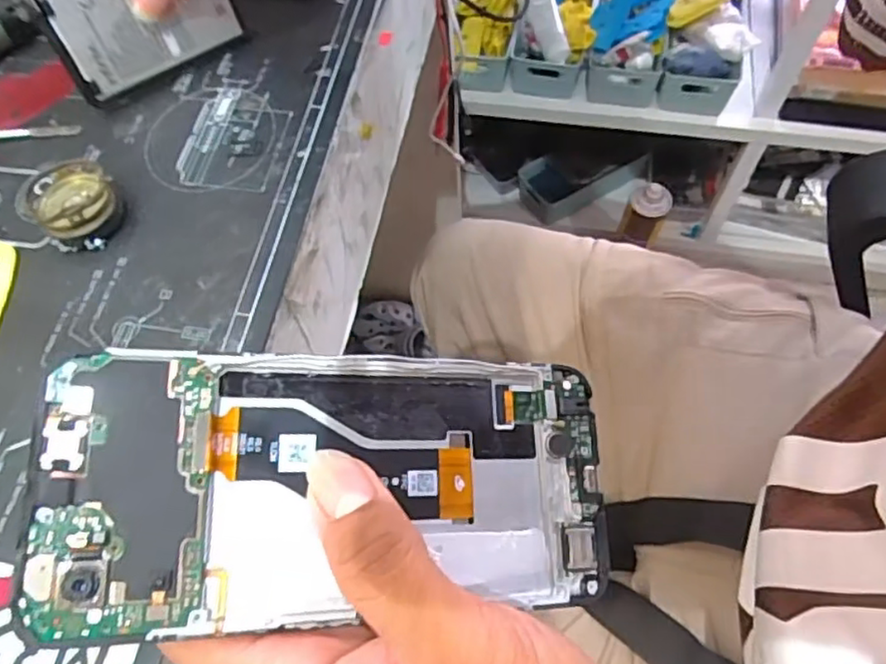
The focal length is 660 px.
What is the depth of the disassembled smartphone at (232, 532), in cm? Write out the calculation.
Opposite edges: (29, 498), (601, 498)
Physical span across the view ≈ 16.4 cm
Span in pixels = 601 - 29 = 572 px
Depth = focal length · physical span / span in pixels = 660 · 16.4 / 572 = 18.9 cm
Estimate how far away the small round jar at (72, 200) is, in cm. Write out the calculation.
Opposite edges: (39, 173), (108, 239)
Physical span across the view ≈ 4.7 cm
Span in pixels = √((108 - 39)² + (239 - 173)²) = 95 px
Depth = focal length · physical span / span in pixels = 660 · 4.7 / 95 = 32.7 cm
